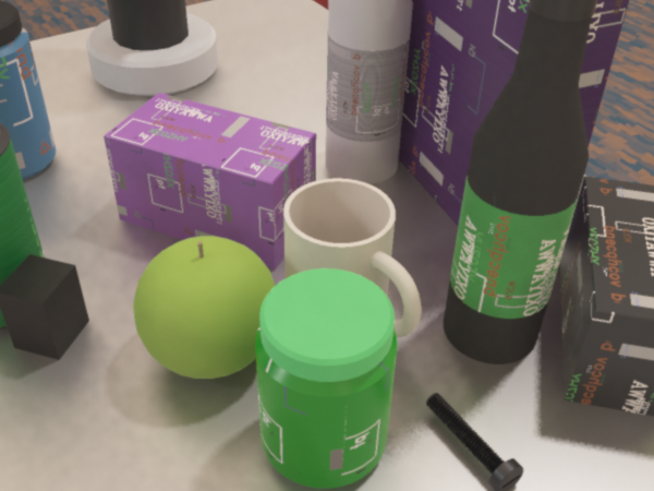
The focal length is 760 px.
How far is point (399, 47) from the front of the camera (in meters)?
0.541

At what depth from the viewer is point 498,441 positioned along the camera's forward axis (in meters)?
0.425

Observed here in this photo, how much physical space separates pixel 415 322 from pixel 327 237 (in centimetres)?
9.7

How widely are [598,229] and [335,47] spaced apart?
0.225 meters

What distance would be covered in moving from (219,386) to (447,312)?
146mm

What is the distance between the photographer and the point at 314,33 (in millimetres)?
818

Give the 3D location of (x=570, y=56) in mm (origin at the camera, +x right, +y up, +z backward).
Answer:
(113, 88, -352)

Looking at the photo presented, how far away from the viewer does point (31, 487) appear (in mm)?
398

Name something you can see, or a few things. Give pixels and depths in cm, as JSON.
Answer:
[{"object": "box", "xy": [208, 172], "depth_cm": 49.9}, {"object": "jar", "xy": [325, 376], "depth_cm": 34.2}, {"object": "bottle", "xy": [524, 176], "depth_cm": 37.9}]

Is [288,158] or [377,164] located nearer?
[288,158]

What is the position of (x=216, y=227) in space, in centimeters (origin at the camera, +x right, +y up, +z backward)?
(-7.6, 1.2, -52.7)

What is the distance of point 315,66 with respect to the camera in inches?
29.94

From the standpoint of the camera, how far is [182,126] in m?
0.530

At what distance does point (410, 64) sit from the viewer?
1.886 feet

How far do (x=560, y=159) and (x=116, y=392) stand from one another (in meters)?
0.279

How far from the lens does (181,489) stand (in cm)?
39.9
